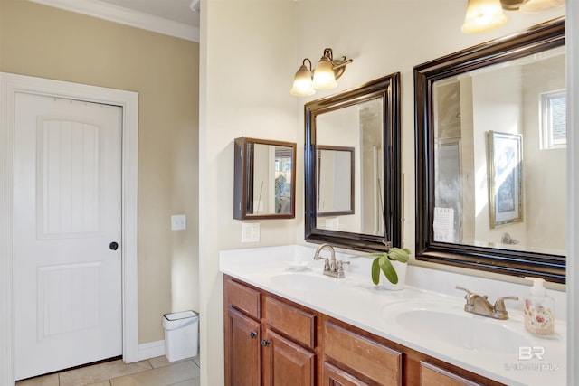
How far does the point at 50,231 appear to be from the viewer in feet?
8.38

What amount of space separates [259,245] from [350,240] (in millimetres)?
616

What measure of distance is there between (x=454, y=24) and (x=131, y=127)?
7.74 feet

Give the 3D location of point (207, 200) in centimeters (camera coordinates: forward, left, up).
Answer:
(210, 49, -4)

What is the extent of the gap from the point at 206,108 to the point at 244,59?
427 mm

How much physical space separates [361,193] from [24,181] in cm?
231

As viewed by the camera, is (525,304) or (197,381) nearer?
(525,304)

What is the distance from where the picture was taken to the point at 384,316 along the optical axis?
1.25 metres

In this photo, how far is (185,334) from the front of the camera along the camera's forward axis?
283 cm

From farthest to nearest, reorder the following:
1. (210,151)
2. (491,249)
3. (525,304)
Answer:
(210,151), (491,249), (525,304)

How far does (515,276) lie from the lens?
1.26 m

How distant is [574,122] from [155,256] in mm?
2901

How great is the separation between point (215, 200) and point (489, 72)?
153cm

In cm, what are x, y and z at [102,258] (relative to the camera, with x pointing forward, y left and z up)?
(273, 145, -51)

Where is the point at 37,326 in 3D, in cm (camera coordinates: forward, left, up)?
(251, 180, -96)

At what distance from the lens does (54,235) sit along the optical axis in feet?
8.43

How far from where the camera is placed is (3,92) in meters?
2.33

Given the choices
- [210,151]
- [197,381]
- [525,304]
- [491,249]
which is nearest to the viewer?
[525,304]

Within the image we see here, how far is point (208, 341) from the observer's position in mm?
2119

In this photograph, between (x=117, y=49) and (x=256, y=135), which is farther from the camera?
(x=117, y=49)

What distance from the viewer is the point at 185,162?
3.04m

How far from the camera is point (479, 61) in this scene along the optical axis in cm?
138
